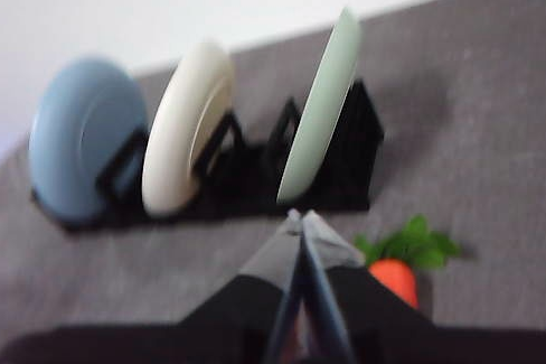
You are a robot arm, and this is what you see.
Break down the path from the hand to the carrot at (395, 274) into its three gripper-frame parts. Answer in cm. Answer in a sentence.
I can touch the carrot at (395, 274) with my fingertips by moving 6.7 cm right, 15.8 cm down and 18.8 cm forward.

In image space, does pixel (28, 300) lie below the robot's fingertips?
Yes.

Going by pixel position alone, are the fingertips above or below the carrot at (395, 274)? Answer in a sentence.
The fingertips appear above the carrot at (395, 274) in the image.

